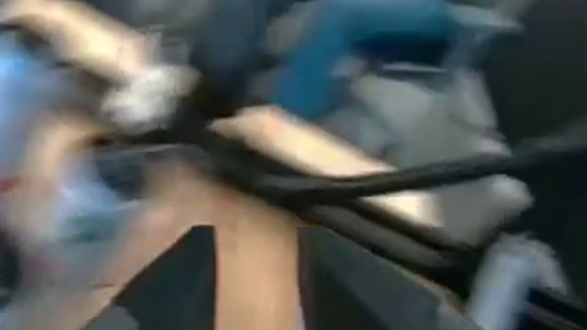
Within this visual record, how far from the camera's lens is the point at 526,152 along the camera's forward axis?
2.077 feet

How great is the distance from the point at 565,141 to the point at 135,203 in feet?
1.481

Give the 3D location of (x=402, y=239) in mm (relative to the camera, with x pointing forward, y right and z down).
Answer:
(736, 124, 86)

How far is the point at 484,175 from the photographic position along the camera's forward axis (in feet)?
2.104

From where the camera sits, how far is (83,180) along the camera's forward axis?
1.113ft

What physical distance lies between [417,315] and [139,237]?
48.5cm

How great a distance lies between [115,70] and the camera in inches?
25.83

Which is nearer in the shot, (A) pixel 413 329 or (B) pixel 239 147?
(A) pixel 413 329

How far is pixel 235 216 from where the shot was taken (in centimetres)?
62.4

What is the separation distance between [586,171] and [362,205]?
8.99 inches

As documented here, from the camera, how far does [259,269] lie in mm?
593

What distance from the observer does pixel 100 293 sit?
47.0 cm

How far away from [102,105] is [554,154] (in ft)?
1.479

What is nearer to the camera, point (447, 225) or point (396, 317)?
point (396, 317)

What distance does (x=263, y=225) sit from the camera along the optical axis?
637 millimetres

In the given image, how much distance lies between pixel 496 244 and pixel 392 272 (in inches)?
25.99

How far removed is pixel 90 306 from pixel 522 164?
43.5cm

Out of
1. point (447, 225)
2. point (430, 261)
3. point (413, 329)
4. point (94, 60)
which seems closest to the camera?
point (413, 329)

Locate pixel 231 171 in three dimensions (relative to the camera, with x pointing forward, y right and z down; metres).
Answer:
(0.644, -0.067, 0.007)

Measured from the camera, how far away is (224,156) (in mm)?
648

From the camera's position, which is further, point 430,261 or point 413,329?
point 430,261

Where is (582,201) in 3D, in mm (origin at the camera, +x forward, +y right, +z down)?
(659, 289, 36)

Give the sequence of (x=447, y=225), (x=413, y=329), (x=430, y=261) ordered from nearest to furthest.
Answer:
(x=413, y=329)
(x=430, y=261)
(x=447, y=225)
